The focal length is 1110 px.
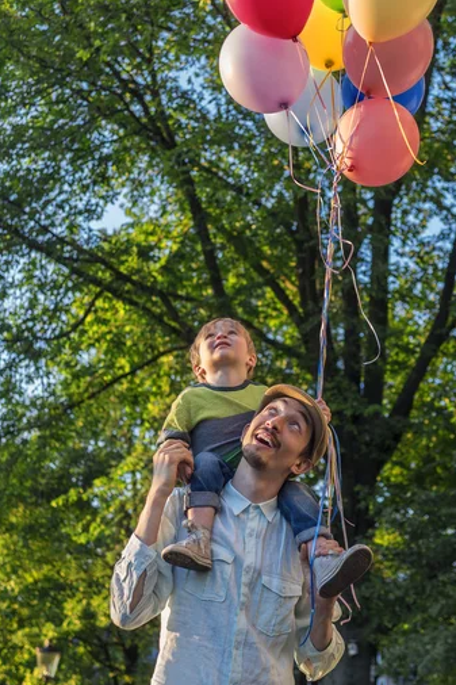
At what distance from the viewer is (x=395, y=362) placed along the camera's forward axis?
15.6m

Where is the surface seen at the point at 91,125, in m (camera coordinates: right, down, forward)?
(-1.65, -2.63, 13.38)

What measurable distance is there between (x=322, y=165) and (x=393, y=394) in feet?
19.7

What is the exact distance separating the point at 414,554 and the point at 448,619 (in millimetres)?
771

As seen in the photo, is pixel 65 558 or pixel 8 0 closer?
pixel 8 0

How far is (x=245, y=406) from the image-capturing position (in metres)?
4.09

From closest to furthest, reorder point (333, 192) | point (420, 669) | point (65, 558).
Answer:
point (333, 192) → point (420, 669) → point (65, 558)

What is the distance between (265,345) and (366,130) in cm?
889

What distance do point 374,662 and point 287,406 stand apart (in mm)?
11735

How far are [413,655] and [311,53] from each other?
723 cm

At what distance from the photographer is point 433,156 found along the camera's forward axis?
13.7 metres

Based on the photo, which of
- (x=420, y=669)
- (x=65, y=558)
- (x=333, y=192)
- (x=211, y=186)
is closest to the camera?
(x=333, y=192)

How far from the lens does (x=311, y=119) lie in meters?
5.83

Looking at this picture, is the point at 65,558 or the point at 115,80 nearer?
the point at 115,80

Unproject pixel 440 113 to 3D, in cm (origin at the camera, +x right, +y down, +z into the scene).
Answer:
(273, -294, 1412)

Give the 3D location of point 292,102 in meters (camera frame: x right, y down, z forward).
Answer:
(0.32, -1.17, 5.39)

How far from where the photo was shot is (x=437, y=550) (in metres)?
11.7

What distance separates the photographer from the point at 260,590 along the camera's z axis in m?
3.33

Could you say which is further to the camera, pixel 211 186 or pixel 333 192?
pixel 211 186

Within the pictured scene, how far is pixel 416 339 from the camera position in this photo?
54.2 feet

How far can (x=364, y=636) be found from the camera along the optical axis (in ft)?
40.5

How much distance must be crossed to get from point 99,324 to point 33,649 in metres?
8.10

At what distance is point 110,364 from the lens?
15728mm
